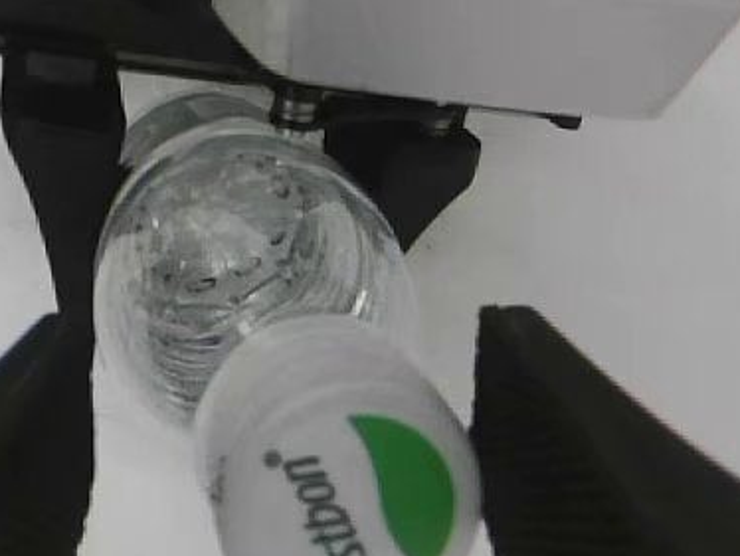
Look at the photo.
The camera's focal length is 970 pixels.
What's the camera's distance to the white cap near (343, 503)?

11.0 cm

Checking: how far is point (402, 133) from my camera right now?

20.4 cm

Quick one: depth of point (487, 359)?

11.6 cm

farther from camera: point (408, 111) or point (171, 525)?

point (171, 525)

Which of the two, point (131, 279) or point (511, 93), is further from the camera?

point (131, 279)

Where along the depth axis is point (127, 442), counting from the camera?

29.2 cm

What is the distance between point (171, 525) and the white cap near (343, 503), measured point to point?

20.7 cm

